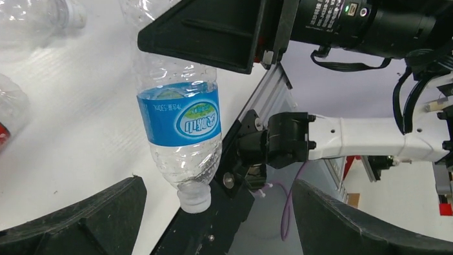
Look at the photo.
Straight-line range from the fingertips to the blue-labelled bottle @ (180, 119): 3 in.
